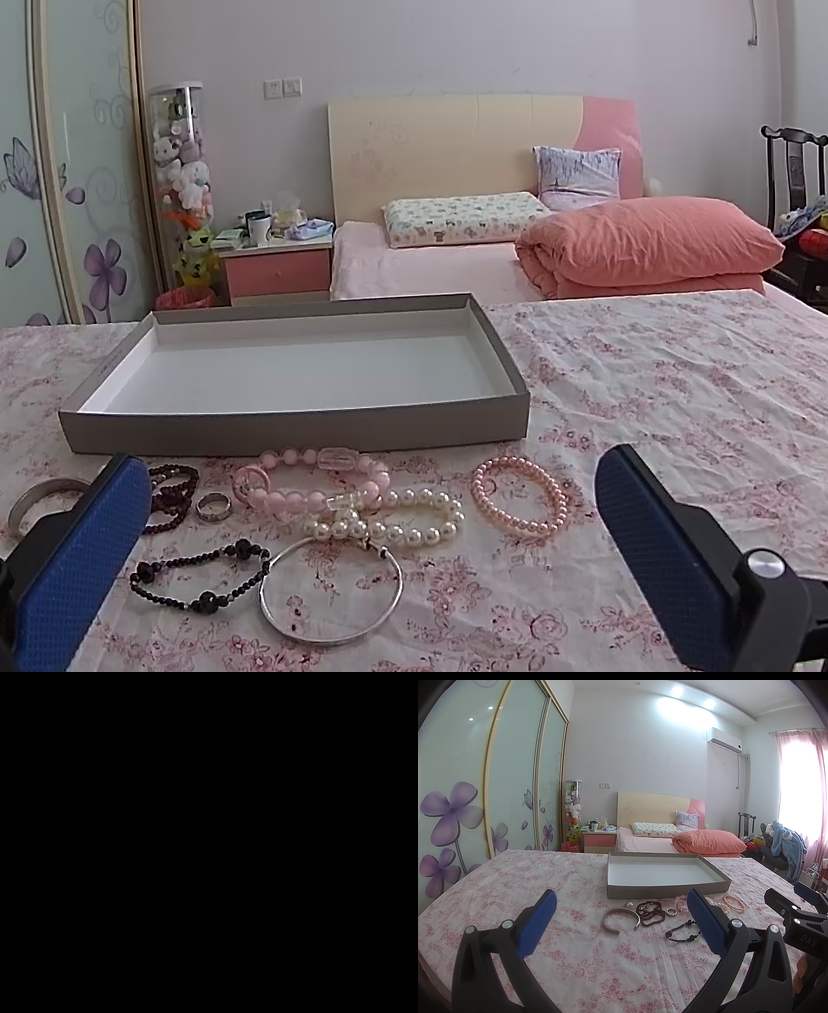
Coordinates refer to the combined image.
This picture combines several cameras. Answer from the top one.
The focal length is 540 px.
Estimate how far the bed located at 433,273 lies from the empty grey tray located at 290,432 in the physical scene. 1.39 m or so.
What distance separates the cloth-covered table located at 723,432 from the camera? About 0.33 m from the camera.
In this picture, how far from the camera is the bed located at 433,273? About 1.68 m from the camera.
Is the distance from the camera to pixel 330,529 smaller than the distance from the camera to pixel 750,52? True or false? True.
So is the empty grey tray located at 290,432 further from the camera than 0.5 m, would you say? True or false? False.
